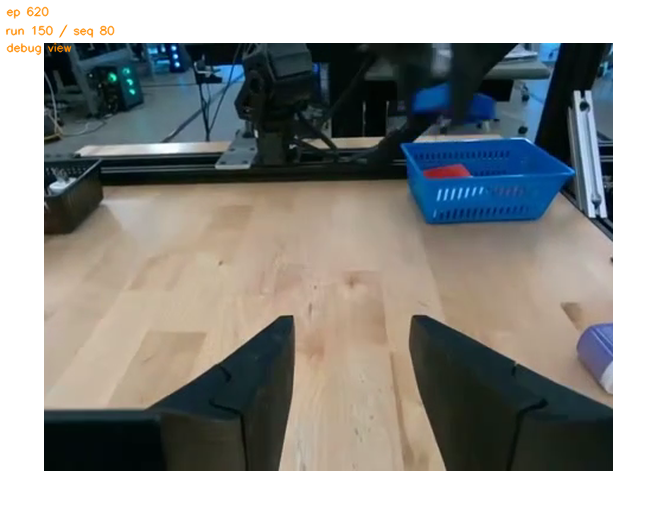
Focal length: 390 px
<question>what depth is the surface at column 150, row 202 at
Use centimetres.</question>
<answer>48.5 cm</answer>
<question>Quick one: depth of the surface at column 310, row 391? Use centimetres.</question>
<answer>25.0 cm</answer>
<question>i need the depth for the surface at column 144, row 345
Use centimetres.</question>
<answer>28.5 cm</answer>
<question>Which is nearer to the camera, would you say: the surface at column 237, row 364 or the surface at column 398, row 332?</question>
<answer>the surface at column 237, row 364</answer>
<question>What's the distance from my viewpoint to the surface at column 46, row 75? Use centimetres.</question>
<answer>360.0 cm</answer>
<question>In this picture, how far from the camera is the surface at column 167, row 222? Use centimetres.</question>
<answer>44.2 cm</answer>
